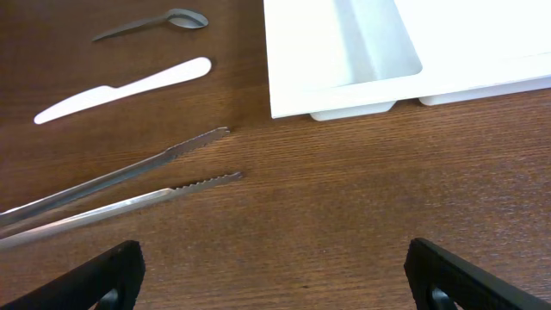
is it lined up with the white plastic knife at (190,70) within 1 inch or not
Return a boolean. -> false
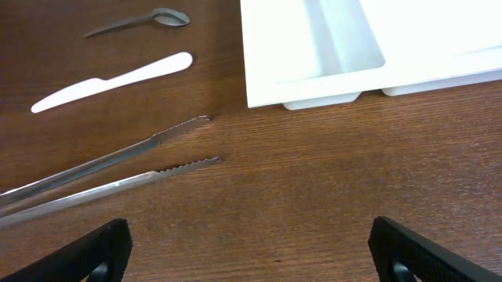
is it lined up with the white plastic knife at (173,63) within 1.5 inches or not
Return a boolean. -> false
